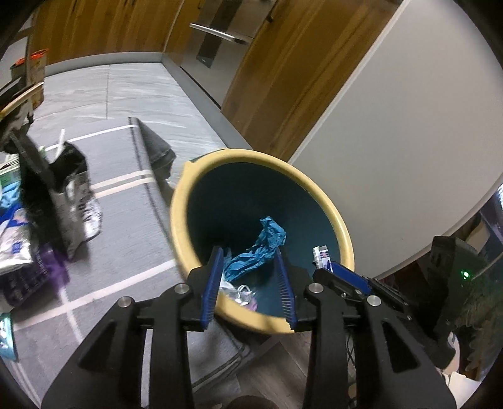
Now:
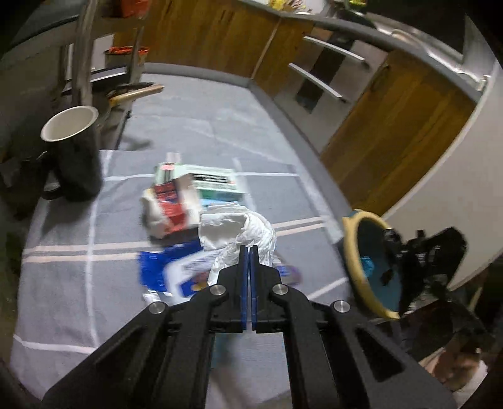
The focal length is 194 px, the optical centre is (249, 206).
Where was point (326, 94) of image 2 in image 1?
[224, 42]
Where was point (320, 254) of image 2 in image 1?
[129, 227]
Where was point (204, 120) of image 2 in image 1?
[99, 103]
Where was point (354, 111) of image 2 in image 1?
[251, 49]
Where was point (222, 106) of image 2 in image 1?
[124, 85]
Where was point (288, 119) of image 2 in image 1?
[191, 81]
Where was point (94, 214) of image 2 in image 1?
out of view
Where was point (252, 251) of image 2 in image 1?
moved
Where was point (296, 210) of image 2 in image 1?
[109, 169]
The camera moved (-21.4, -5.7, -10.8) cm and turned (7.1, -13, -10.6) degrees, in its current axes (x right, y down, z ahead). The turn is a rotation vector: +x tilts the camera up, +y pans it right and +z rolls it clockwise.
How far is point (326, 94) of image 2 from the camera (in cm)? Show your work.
In image 1: (224, 42)
Lens distortion: too large to triangulate
Depth by eye ≈ 76.1 cm
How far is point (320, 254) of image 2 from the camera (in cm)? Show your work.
In image 1: (129, 227)
Lens distortion: too large to triangulate
Depth by eye ≈ 31.0 cm
